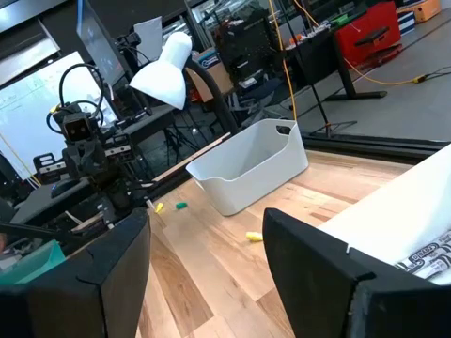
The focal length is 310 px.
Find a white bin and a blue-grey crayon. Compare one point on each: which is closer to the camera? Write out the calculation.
White bin: pixel (244, 159), depth ≈ 63.0 cm
Blue-grey crayon: pixel (449, 258), depth ≈ 25.2 cm
Comparison: 25.2 < 63.0
Closer to the camera: blue-grey crayon
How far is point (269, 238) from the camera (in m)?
0.099
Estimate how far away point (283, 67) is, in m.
2.416
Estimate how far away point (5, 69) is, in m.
3.202
